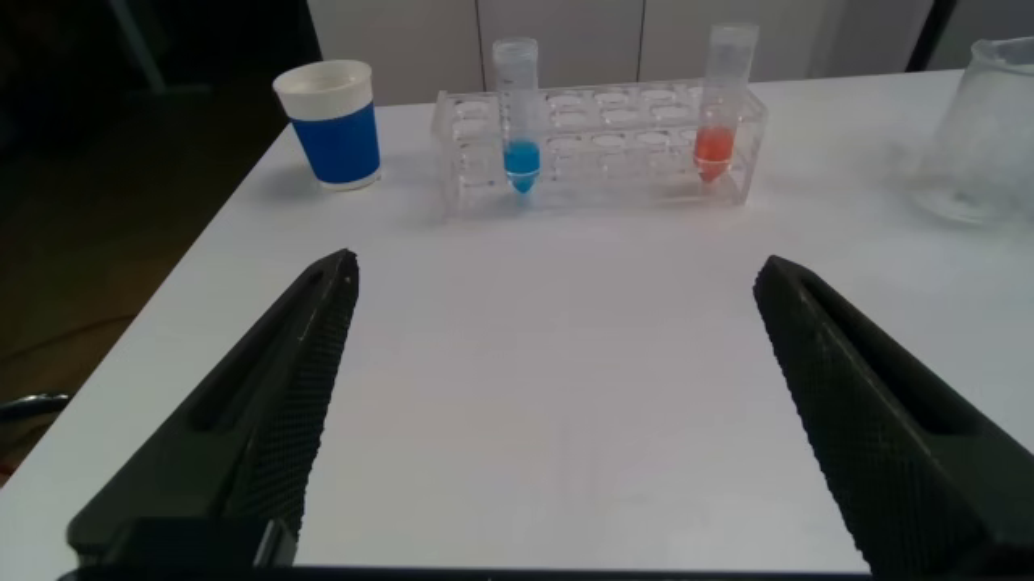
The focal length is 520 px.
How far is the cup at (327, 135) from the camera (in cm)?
43.6
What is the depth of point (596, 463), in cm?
25.0
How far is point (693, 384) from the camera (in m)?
0.281
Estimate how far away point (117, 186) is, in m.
2.182
